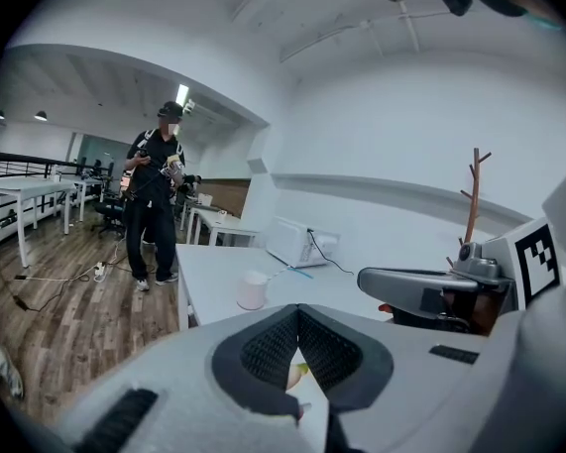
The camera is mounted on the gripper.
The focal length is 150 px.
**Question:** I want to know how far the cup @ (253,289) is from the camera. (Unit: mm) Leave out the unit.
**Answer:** 386

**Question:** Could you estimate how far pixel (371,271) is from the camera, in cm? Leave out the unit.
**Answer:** 13.0

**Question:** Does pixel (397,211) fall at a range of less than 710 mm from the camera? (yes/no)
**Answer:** no

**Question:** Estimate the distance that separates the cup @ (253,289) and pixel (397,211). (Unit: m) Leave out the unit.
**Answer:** 1.150

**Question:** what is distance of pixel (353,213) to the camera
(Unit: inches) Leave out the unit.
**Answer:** 47.9

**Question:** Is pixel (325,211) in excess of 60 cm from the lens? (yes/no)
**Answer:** yes

